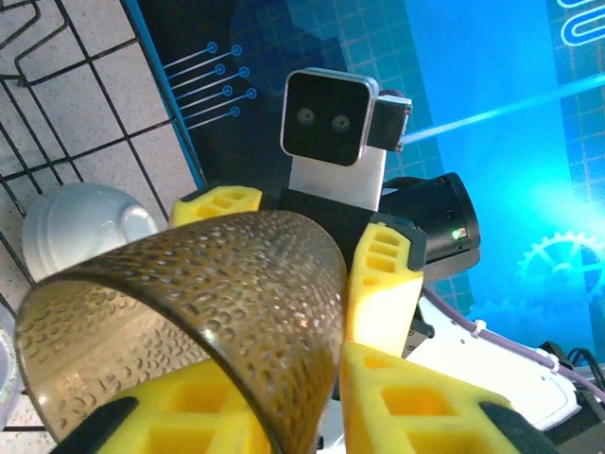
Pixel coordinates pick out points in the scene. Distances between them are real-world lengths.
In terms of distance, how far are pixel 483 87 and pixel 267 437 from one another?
2.128ft

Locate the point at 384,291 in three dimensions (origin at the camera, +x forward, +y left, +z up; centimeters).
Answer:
(11.5, -2.5, -2.0)

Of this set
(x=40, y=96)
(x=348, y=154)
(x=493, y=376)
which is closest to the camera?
(x=348, y=154)

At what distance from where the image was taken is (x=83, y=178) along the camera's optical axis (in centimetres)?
38.5

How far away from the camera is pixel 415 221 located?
24.4cm

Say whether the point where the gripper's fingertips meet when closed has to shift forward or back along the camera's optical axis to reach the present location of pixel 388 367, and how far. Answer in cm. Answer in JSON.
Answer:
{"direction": "back", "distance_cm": 1.8}

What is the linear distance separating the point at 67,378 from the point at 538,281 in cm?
75.4

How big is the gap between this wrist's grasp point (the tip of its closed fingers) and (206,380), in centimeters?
3.0

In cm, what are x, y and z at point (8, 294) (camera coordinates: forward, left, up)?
(28.1, 22.6, -5.2)

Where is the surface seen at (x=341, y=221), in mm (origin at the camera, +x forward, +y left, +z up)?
(184, -20, 2)

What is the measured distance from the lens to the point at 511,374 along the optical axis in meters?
0.32

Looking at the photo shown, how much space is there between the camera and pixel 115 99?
475 mm

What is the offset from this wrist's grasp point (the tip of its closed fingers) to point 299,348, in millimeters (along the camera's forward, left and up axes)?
(-17, 2, 9)

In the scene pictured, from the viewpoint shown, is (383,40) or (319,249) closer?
(319,249)

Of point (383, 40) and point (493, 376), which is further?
point (383, 40)

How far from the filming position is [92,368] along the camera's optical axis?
0.09 m

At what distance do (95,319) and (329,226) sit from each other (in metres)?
0.12

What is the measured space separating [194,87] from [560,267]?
0.72 meters

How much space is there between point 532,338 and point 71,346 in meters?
0.81

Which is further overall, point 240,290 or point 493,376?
point 493,376

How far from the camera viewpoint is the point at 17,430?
0.25 meters

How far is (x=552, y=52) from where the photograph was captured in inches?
21.71

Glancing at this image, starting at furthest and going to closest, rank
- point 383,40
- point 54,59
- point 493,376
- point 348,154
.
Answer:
1. point 383,40
2. point 54,59
3. point 493,376
4. point 348,154

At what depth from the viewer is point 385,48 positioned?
585 millimetres

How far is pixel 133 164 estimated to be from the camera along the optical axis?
0.47 meters

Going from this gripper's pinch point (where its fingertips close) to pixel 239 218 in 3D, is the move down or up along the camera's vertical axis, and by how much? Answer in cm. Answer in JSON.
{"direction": "up", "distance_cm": 3.7}

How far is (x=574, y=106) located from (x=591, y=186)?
13.6cm
